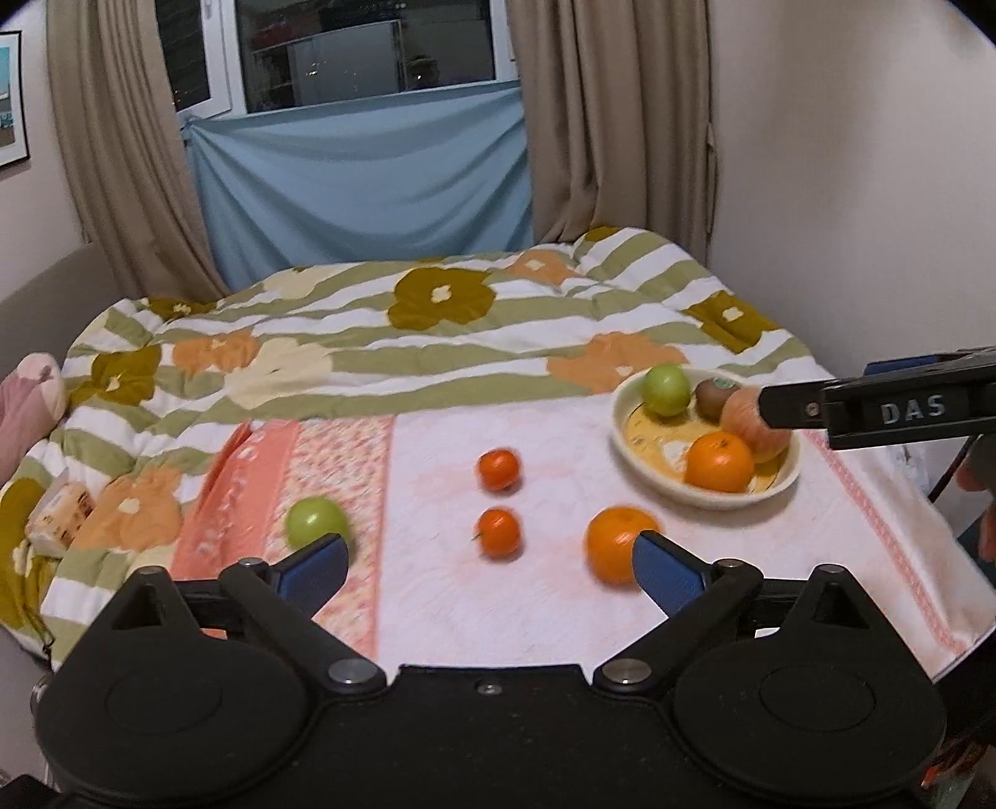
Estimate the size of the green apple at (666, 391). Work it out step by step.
Actual size ≈ 5.2 cm
Edge pixels: (666, 364), (666, 417)
Size in the image = 417 - 364 = 53 px
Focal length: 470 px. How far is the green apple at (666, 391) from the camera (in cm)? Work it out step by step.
Depth = focal length * actual size / size in the image = 470 * 5.2 / 53 = 46.1 cm
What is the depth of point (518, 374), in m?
0.84
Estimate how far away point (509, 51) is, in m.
1.14
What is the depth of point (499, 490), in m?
0.41
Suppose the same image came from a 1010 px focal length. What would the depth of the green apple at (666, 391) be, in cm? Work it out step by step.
Depth = focal length * actual size / size in the image = 1010 * 5.2 / 53 = 99.1 cm
